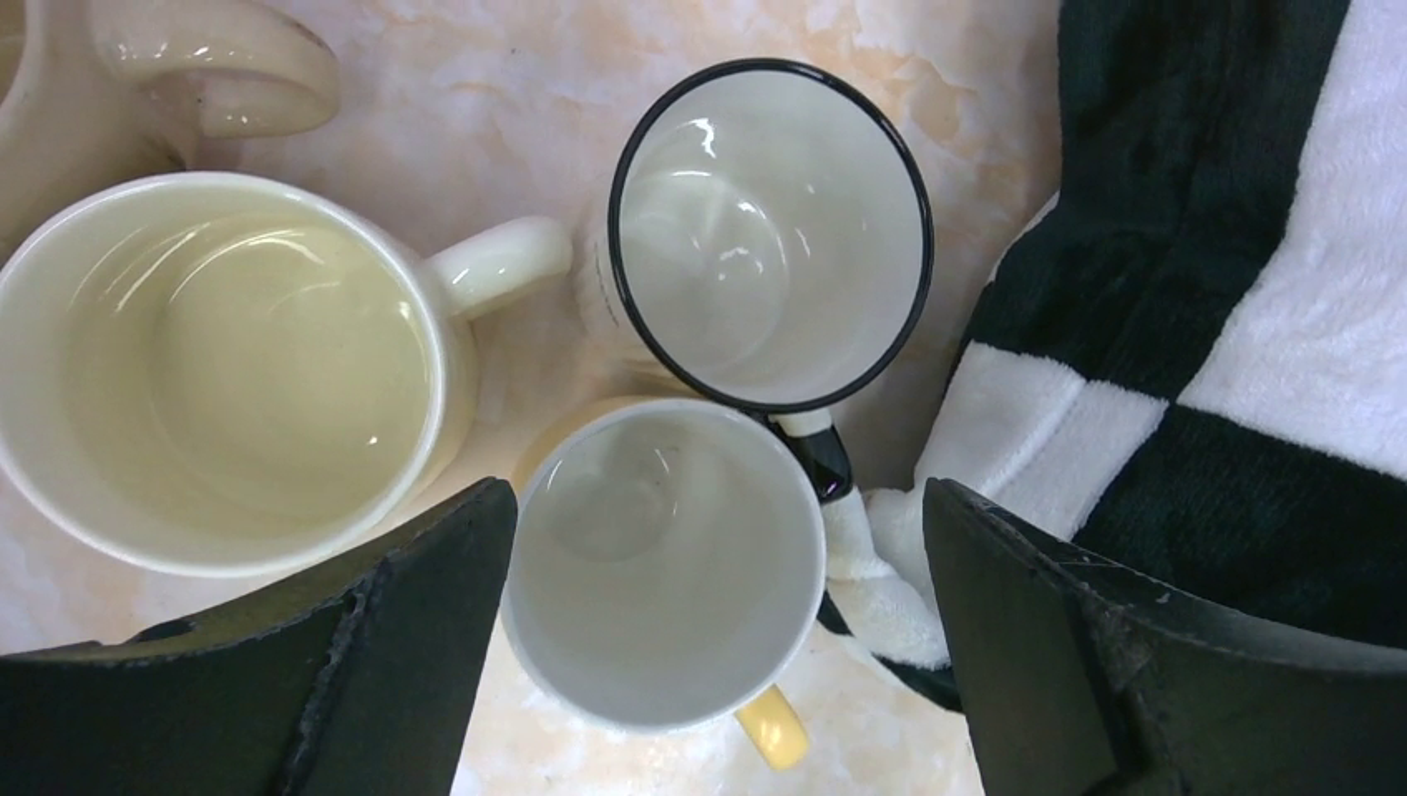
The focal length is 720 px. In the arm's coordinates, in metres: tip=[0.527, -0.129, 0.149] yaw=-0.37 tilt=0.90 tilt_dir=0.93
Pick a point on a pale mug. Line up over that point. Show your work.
Pale mug: pixel (715, 604)
Spot straight below the gripper: (610, 448)
Offset right in the image: about 0.021 m
Offset up in the image: about -0.042 m
Image right, in the arm's axes = (cos(yaw), sin(yaw)) = (cos(-0.37), sin(-0.37)) = (0.932, -0.362)
Image up, in the arm's axes = (-sin(yaw), cos(yaw)) = (0.362, 0.932)
Move = offset right * image right + offset up * image up = 0.021 * (0.932, -0.362) + (-0.042) * (0.362, 0.932) = (0.004, -0.047) m
Goal = tip + move = (0.527, -0.129) + (0.004, -0.047) = (0.531, -0.176) m
Distance to move = sqrt(0.004^2 + (-0.047)^2) = 0.047 m
Lined up already (within 0.02 m)? 0.047 >= 0.02, so no
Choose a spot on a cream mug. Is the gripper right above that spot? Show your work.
Cream mug: pixel (241, 368)
Spot straight below the gripper: (610, 448)
Offset right in the image: about -0.119 m
Offset up in the image: about 0.028 m
Image right, in the arm's axes = (cos(yaw), sin(yaw)) = (cos(-0.37), sin(-0.37)) = (0.932, -0.362)
Image up, in the arm's axes = (-sin(yaw), cos(yaw)) = (0.362, 0.932)
Move = offset right * image right + offset up * image up = -0.119 * (0.932, -0.362) + 0.028 * (0.362, 0.932) = (-0.101, 0.069) m
Goal = tip + move = (0.527, -0.129) + (-0.101, 0.069) = (0.426, -0.060) m
Distance to move = sqrt((-0.101)^2 + 0.069^2) = 0.122 m
Lined up (within 0.02 m)? 0.122 >= 0.02, so no
